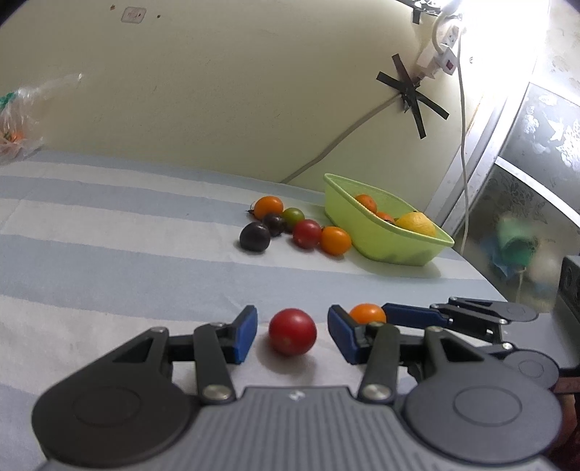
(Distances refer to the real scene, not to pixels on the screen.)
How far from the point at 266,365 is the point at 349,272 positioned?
0.516ft

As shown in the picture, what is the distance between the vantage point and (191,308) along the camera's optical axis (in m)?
0.167

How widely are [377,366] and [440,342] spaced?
0.028 metres

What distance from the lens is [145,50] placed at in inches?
10.34

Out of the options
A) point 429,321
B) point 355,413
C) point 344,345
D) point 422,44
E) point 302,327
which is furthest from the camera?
point 422,44

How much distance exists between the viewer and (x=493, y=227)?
0.580m

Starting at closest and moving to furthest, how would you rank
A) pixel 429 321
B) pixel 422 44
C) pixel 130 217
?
pixel 429 321 < pixel 130 217 < pixel 422 44

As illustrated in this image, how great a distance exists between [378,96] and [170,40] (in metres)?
0.381

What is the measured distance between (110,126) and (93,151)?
1.93 inches

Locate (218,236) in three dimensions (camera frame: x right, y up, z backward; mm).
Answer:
(-75, 10, -250)

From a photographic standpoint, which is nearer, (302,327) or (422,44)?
(302,327)

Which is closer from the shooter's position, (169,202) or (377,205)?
(169,202)

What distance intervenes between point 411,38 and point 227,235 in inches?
20.12

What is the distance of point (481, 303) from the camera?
187mm

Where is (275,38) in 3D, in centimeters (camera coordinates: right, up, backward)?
(-3.4, 32.1, -32.4)

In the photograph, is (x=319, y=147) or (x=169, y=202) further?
(x=319, y=147)

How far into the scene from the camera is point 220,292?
191 millimetres

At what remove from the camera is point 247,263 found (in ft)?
0.761

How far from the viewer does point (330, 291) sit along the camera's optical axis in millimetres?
242

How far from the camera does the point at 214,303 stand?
179mm

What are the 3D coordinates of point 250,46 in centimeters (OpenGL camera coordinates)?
(-7.1, 30.2, -32.0)

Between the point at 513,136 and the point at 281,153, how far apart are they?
0.621m

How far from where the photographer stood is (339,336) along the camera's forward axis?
11.9cm
